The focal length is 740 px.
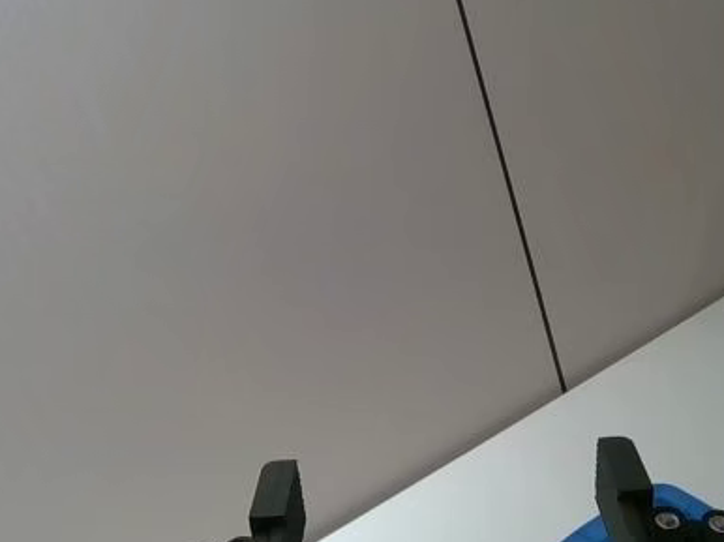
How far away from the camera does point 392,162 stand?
1.663ft

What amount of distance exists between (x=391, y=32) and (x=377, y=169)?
0.092 meters

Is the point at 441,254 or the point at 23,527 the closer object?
the point at 23,527

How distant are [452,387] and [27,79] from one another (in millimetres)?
350

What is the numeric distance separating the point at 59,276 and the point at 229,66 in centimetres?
15.9

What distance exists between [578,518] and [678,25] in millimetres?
392

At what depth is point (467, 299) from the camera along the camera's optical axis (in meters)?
0.552

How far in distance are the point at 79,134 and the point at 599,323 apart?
1.366ft

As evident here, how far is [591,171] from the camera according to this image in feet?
1.874

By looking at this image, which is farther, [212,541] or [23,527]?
[212,541]

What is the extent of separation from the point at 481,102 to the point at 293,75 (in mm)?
140

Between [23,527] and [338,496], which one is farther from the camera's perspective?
[338,496]

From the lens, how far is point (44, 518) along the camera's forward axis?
46.9 centimetres

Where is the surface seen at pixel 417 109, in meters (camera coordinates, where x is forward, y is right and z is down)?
(0.505, 0.038, -0.112)

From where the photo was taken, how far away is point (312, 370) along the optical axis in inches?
20.34

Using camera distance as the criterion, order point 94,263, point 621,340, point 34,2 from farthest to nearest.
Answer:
point 621,340 → point 94,263 → point 34,2

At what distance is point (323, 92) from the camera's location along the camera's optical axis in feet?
1.570

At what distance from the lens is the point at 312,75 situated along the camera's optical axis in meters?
0.474

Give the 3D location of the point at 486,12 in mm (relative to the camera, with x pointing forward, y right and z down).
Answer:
(510, 88, -184)

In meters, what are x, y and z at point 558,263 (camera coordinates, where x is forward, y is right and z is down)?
(0.577, 0.155, -0.006)

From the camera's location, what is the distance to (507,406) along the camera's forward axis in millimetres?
586

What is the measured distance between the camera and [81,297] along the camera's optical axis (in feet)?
1.478

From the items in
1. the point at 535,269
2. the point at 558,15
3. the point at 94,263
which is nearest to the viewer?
the point at 94,263
